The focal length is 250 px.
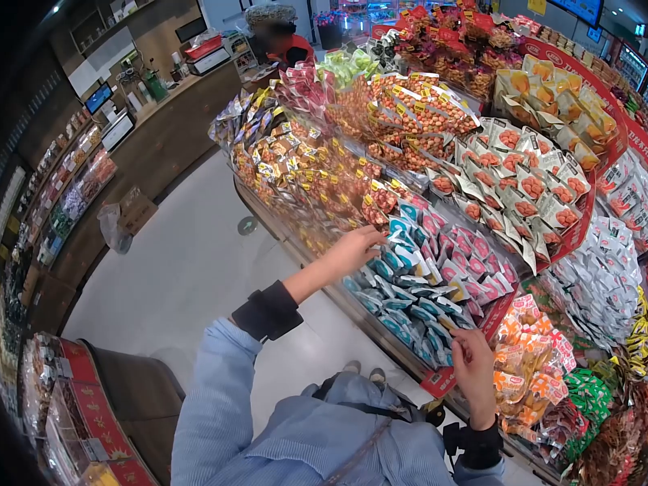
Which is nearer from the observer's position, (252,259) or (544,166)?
(544,166)

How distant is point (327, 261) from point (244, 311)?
156 millimetres

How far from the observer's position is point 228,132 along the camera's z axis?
774 mm

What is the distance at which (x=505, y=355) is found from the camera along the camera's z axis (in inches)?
13.39

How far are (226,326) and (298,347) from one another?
1.095 m

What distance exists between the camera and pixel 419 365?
0.584m

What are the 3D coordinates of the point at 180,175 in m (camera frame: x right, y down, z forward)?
(-1.374, -0.640, 2.035)

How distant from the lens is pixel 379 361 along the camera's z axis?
125.8 centimetres

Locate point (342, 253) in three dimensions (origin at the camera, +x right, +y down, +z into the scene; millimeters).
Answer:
(30, 17, 398)

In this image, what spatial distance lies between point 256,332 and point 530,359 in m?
0.537

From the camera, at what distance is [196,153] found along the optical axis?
1.992 metres

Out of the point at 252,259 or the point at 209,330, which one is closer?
the point at 209,330

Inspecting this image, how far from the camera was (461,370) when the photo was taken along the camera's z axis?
0.915 feet

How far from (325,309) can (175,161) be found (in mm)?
1811

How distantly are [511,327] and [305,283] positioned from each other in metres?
0.418

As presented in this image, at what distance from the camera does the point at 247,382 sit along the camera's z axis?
1.002 ft

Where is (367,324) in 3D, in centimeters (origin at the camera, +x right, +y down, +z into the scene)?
(12.1, 23.5, 68.3)

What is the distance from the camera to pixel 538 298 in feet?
1.293

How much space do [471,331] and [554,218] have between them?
26.8 centimetres

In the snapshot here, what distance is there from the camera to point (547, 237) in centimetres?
31.2
